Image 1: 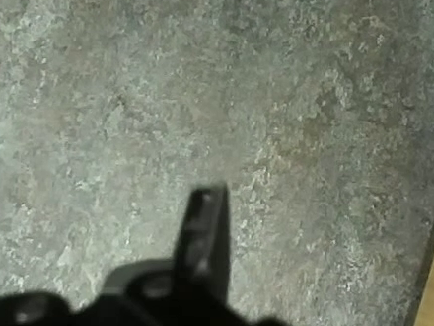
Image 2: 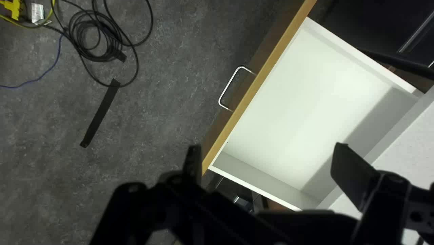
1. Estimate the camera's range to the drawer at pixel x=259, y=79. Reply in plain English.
About 48.8 centimetres from the camera.
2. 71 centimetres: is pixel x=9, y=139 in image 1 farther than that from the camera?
yes
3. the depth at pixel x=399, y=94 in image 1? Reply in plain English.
I'd estimate 88.9 centimetres.
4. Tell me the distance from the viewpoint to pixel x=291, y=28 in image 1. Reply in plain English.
89.7 centimetres or so.
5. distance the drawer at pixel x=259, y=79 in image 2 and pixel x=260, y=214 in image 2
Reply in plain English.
roughly 41.4 centimetres
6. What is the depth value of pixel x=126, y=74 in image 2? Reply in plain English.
Looks like 133.8 centimetres.
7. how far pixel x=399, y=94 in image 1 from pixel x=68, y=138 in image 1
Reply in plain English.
~41.2 centimetres
